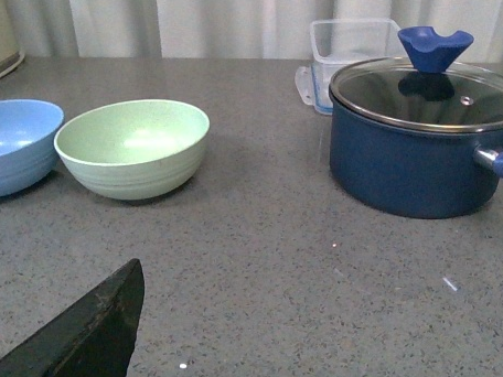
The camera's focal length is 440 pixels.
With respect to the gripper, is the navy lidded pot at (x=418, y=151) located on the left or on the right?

Right

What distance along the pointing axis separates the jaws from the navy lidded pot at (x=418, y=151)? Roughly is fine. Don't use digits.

Twenty-two centimetres

